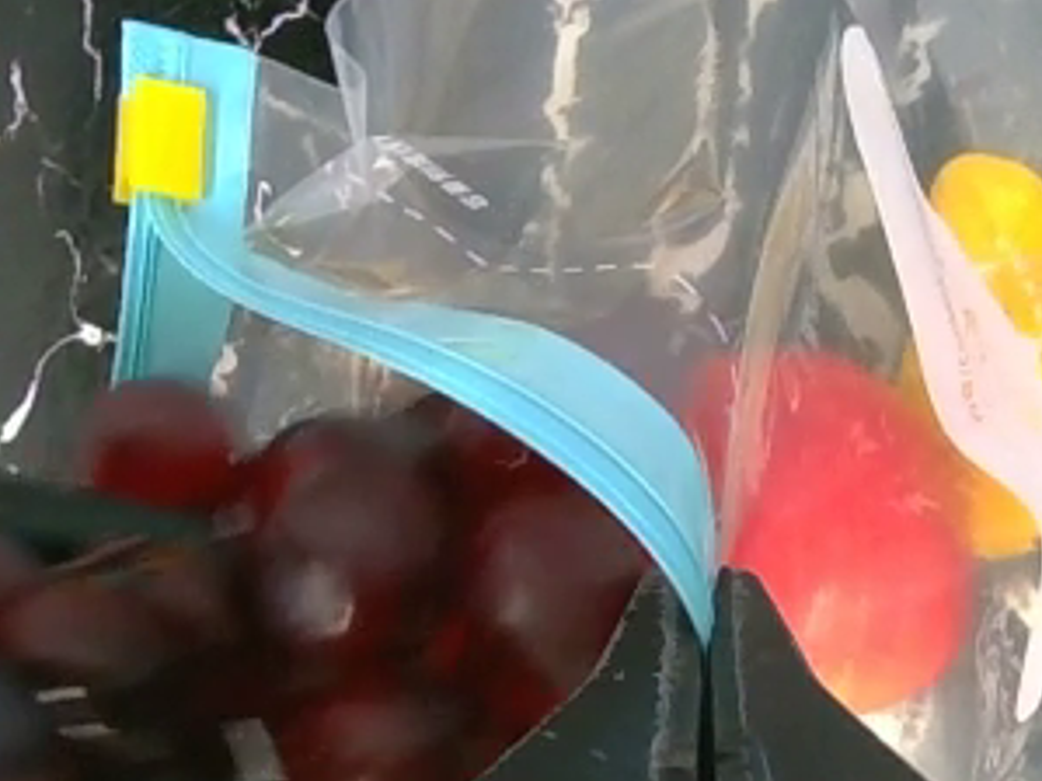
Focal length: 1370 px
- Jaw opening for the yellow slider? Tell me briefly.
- Looks like 1.1 cm.
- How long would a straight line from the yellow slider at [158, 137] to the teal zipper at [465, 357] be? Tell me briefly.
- Roughly 6.1 cm.
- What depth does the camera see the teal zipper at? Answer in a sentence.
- Its depth is about 12.9 cm.
